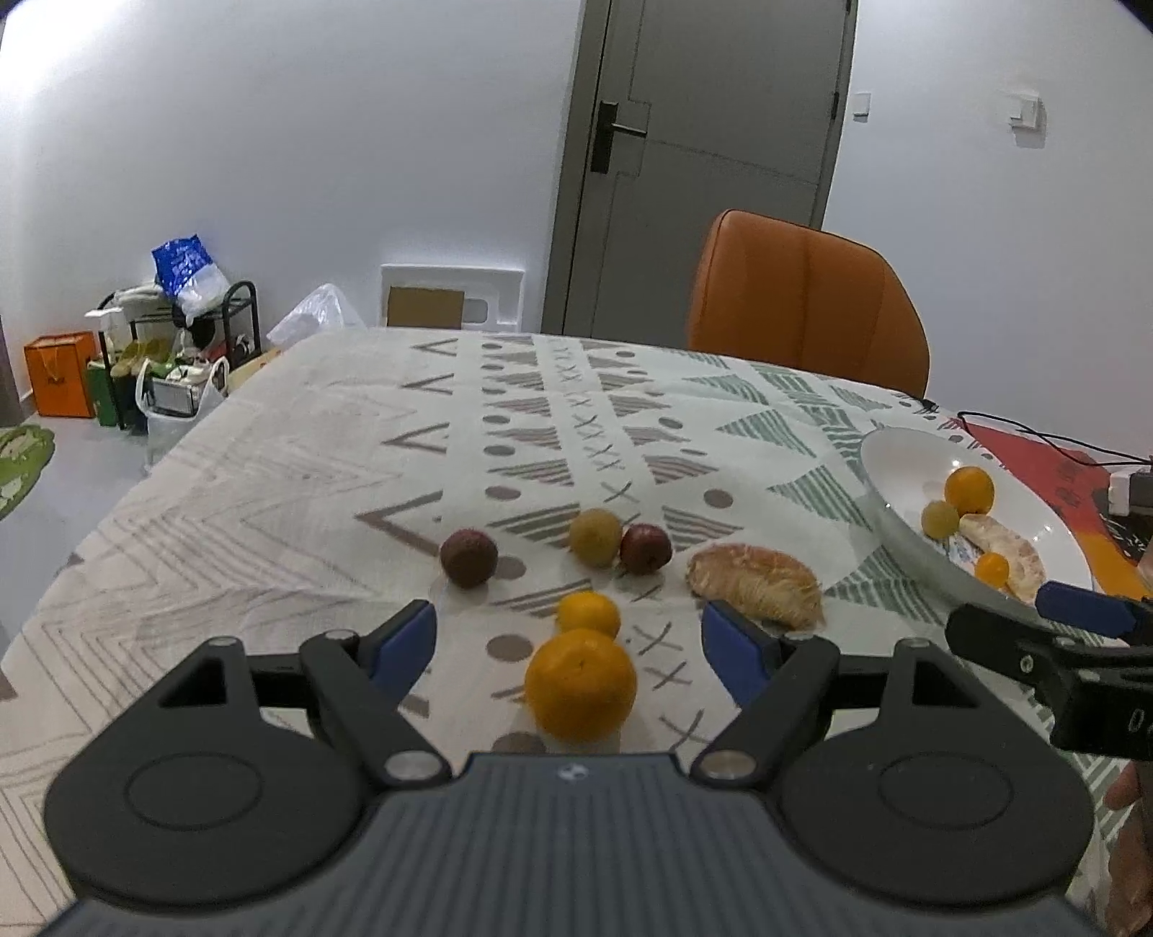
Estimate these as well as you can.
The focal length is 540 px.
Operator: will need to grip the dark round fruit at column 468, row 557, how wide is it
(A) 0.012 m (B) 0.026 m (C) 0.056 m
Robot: B
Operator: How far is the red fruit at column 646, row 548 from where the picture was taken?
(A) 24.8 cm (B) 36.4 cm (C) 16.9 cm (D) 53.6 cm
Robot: A
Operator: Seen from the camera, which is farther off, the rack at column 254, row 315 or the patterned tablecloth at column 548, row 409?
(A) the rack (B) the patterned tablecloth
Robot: A
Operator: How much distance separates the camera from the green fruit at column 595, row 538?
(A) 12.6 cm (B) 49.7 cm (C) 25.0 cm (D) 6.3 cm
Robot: C
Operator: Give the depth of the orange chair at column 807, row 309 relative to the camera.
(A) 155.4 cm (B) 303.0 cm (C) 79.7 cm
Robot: C
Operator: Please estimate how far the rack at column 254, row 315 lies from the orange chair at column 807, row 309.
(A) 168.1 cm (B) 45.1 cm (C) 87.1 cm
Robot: A
